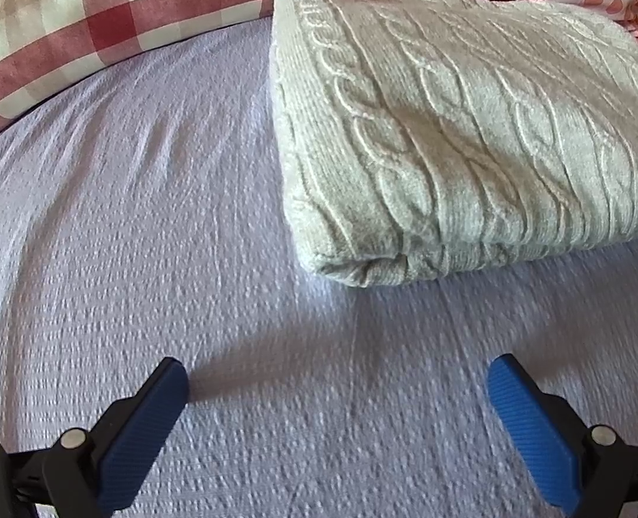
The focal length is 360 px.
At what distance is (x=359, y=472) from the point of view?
0.10 m

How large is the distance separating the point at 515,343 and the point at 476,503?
5.9 centimetres

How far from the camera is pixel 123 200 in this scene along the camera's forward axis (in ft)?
0.51

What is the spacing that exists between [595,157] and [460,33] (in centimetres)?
7.4

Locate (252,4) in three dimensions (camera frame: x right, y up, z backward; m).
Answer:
(-0.053, 0.192, -0.221)

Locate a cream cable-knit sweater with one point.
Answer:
(489, 126)

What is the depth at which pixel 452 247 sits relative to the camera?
114mm

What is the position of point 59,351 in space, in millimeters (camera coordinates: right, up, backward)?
(-110, -38, -119)

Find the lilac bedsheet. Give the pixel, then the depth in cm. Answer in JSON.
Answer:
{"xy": [165, 261], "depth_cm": 13.7}

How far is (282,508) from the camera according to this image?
0.300 ft

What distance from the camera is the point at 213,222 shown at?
0.475 feet

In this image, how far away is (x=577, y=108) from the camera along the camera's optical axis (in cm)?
9.4

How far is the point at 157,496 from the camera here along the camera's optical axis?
9.3cm

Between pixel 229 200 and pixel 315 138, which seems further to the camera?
pixel 229 200

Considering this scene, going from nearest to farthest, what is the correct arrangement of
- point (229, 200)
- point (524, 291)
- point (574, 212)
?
point (574, 212) < point (524, 291) < point (229, 200)

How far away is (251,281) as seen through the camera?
0.13 m

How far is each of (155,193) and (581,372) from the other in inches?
7.74

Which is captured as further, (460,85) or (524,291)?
(524,291)

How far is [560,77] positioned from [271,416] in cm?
16.6
